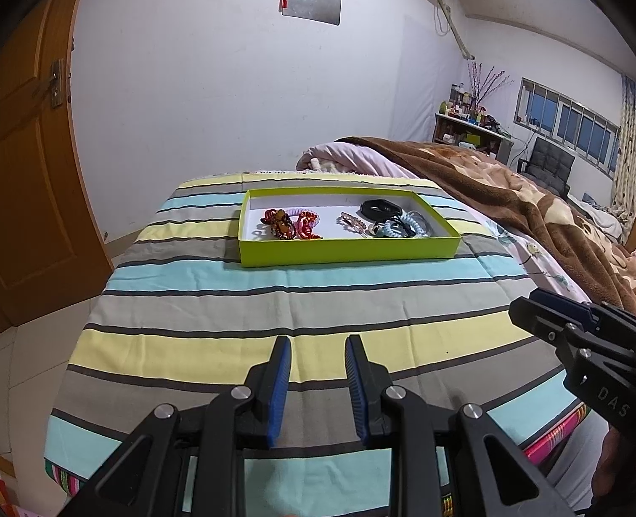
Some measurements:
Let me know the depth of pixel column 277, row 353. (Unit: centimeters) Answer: It's about 10.3 centimeters away.
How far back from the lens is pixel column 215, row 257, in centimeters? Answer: Its depth is about 28.4 centimeters.
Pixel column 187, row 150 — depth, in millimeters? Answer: The camera is 1107 millimeters from pixel column 187, row 150.
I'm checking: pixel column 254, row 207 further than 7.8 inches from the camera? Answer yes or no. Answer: Yes
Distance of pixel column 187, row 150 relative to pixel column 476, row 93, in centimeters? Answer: 268.7 centimeters
